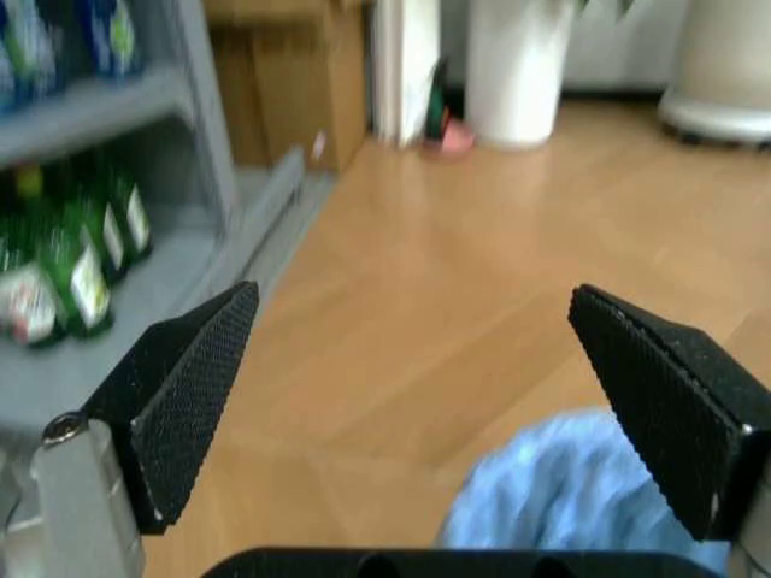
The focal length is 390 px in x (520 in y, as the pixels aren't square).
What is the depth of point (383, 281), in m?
0.897
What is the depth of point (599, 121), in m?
1.588
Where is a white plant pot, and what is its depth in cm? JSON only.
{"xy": [518, 36], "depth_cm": 127.5}
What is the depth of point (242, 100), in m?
1.257
